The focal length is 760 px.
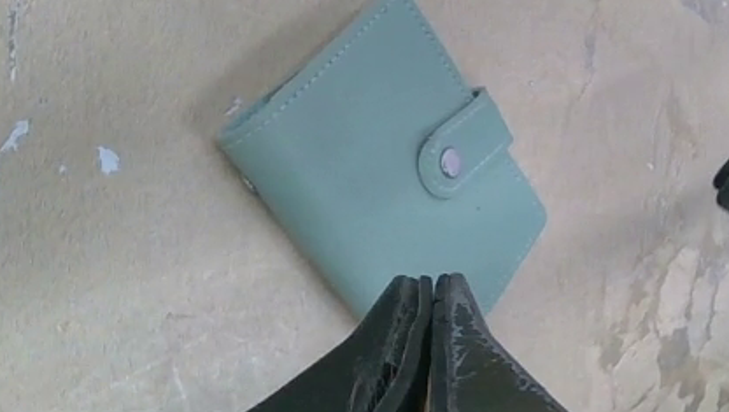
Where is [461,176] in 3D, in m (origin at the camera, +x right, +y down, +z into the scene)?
(0.032, -0.010, 0.244)

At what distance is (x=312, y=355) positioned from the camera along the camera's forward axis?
0.242 metres

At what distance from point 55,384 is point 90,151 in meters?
0.059

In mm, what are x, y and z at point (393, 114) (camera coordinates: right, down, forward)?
(10, -28, 231)

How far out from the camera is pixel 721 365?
359 mm

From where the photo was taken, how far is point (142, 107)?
209mm

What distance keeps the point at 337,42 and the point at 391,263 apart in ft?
0.226

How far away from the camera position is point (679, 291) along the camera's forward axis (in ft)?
1.107

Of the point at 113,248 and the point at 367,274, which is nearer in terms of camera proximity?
the point at 113,248

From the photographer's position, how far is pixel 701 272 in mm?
345

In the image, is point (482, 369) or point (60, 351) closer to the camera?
point (482, 369)

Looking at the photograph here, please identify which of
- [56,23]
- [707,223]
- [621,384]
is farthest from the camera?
[707,223]

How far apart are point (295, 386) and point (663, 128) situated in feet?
0.904

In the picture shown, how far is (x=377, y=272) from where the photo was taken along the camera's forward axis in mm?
233

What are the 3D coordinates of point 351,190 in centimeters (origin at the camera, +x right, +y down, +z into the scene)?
(-0.3, -0.5, 22.5)

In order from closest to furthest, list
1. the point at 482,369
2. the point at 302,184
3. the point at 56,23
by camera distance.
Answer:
1. the point at 482,369
2. the point at 56,23
3. the point at 302,184

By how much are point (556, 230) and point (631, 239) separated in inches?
1.86

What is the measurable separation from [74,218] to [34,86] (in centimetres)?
3.4

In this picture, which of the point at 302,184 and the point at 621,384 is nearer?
the point at 302,184

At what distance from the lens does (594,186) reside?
30.2 cm

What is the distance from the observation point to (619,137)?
12.11 inches

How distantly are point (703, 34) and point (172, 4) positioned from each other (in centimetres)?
24.5

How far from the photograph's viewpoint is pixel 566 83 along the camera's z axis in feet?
0.946
